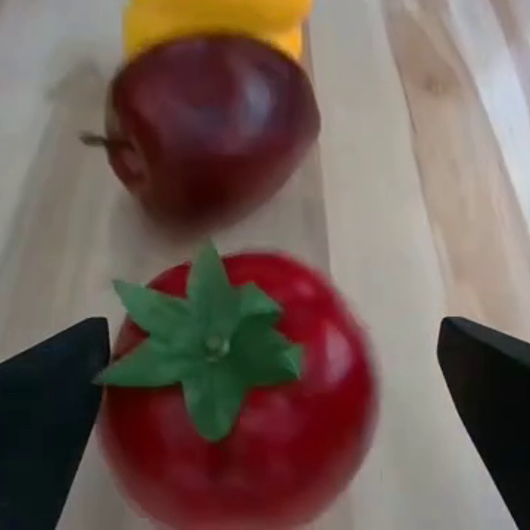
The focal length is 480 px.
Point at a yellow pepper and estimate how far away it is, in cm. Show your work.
Pixel: (280, 27)
Endpoints: (124, 30), (301, 30)
Span in the image = 301 − 124 = 177 px
Physical span ≈ 7.3 cm
Depth = focal length × physical span ÷ span in the image = 480 × 7.3 ÷ 177 = 19.8 cm
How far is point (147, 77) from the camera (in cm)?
14.4
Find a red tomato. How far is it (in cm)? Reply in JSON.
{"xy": [261, 480], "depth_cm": 9.0}
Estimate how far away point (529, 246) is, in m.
0.196
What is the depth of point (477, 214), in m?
0.204
